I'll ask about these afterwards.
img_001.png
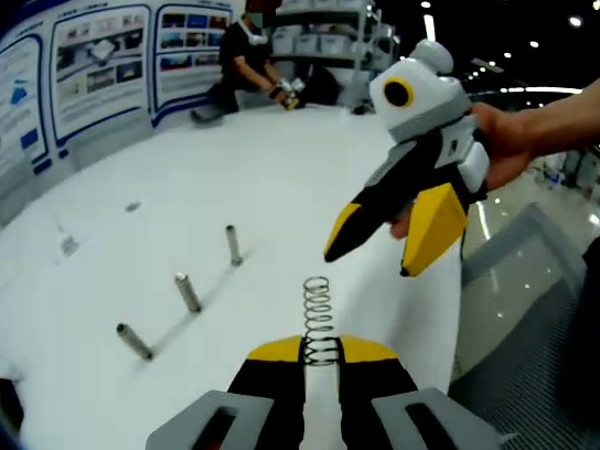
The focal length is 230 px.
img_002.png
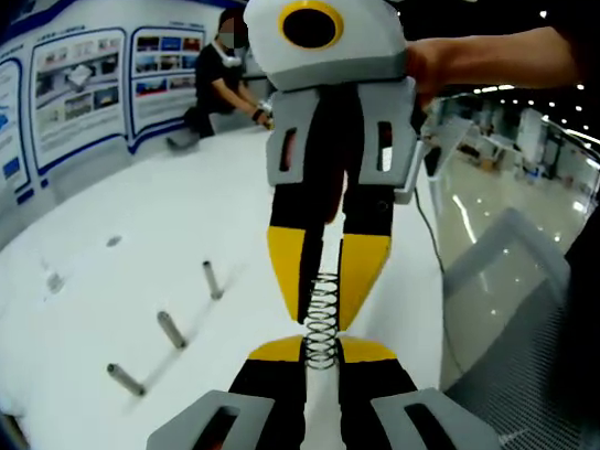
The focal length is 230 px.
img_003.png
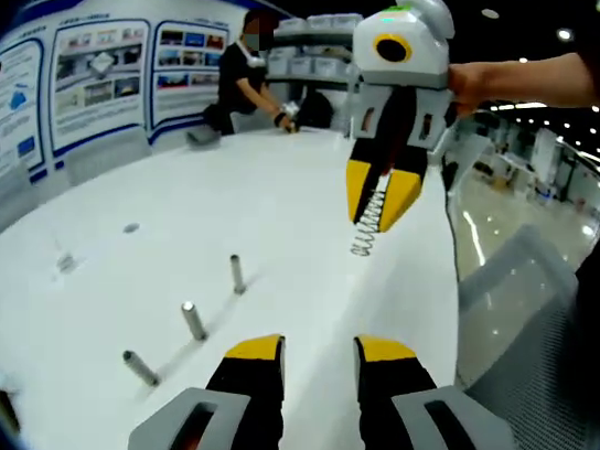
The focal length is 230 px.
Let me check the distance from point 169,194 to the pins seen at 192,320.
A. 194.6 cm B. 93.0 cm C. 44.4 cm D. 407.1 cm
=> C.
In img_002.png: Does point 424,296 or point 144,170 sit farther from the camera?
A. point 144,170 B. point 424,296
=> A.
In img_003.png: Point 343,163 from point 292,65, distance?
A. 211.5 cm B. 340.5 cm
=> A.
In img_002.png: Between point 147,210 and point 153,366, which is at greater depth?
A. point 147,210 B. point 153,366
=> A.
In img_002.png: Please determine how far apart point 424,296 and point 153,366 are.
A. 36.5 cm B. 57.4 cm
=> A.
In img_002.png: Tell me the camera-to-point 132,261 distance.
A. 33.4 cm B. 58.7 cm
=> A.
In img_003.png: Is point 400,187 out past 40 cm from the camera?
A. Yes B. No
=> B.
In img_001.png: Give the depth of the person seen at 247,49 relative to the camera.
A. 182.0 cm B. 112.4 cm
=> B.
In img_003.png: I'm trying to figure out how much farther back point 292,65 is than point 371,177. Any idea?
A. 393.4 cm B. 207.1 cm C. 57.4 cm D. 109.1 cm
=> B.
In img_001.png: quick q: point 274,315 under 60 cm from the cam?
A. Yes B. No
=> A.
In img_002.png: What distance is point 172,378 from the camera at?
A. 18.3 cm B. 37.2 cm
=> A.
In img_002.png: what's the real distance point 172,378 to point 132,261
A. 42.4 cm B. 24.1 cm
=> B.
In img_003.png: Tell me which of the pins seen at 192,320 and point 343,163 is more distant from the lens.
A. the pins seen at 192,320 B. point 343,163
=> B.
